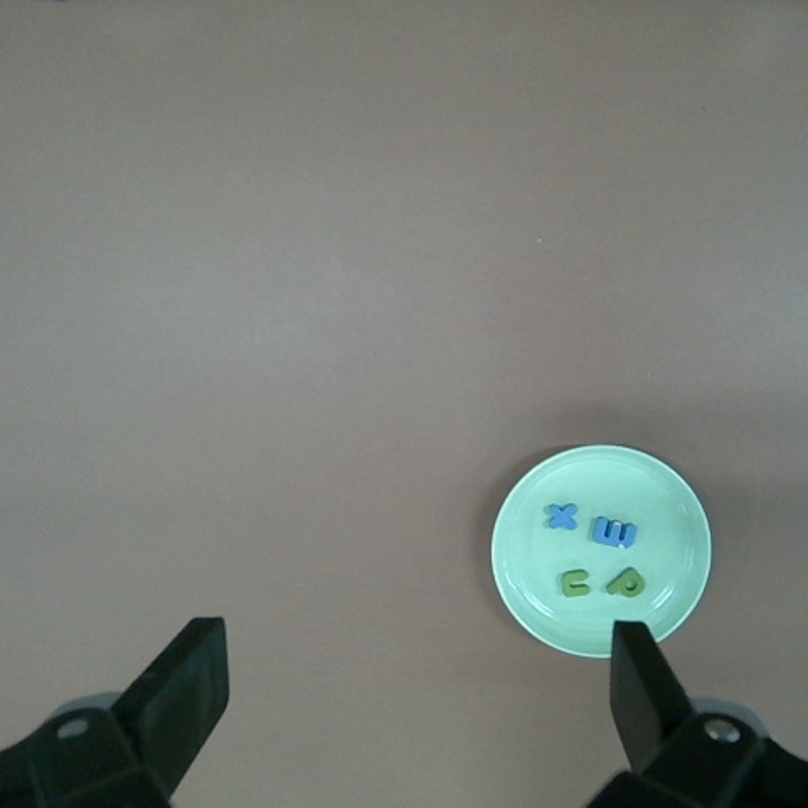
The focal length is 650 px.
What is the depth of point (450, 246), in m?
0.602
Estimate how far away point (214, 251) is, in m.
0.608
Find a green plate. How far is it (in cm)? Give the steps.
Pixel: (625, 554)
Opposite edges: (497, 581), (705, 516)
Apparent size = √((705 − 497)² + (581 − 516)²) = 218 px
Real size ≈ 19.8 cm
Distance from the camera = focal length × real size / apparent size = 650 × 19.8 / 218 = 59.0 cm
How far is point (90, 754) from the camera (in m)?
0.097
